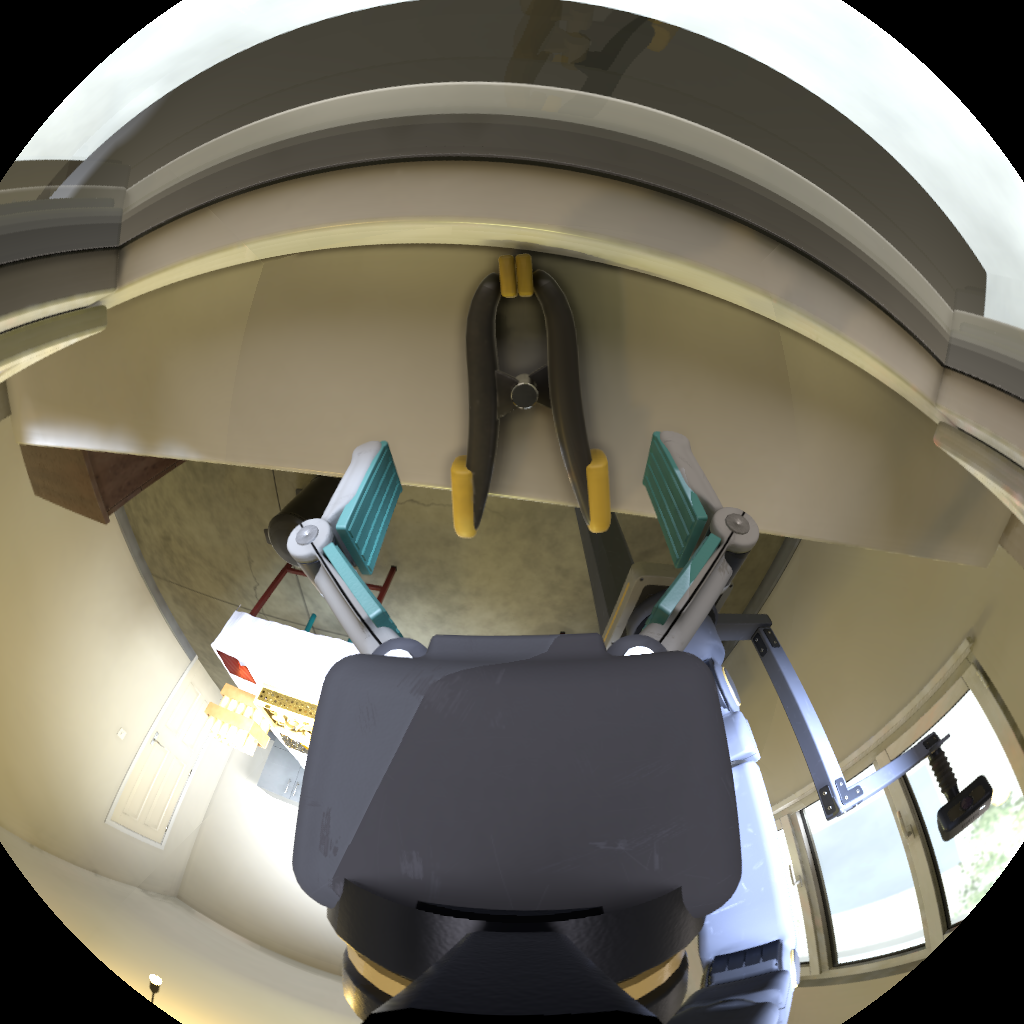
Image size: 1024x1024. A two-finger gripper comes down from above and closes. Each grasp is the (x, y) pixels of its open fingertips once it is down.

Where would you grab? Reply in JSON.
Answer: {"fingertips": [[450, 407], [602, 398]]}

